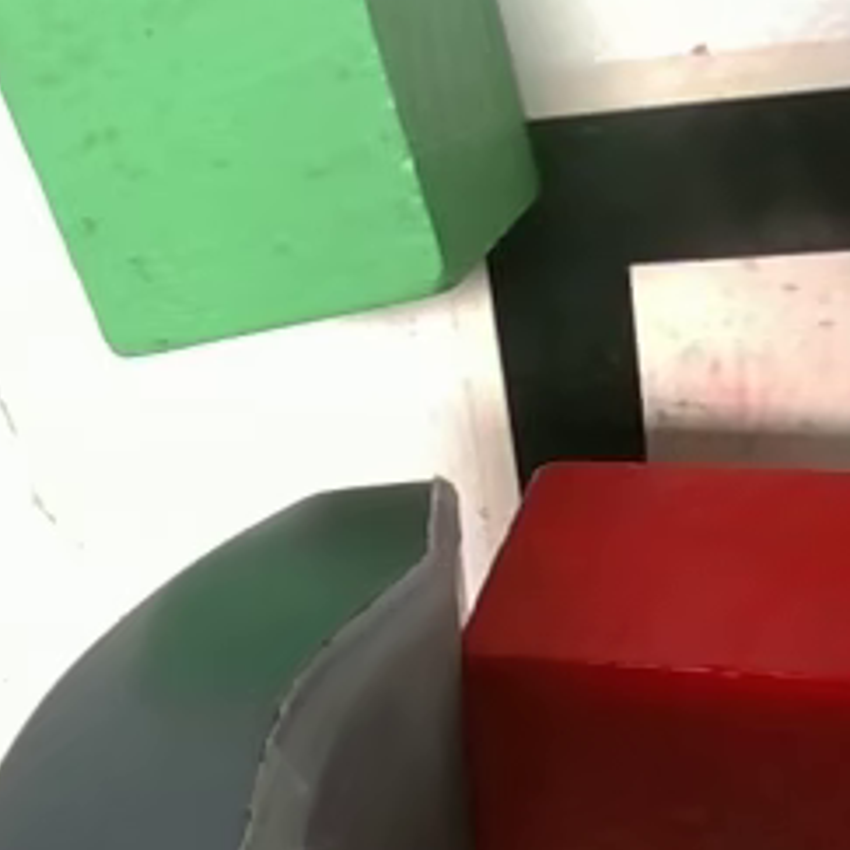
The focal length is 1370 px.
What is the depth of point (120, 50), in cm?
12.8
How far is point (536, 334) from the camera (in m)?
0.175
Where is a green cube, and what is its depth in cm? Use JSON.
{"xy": [260, 78], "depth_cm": 12.6}
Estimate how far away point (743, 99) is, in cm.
15.4
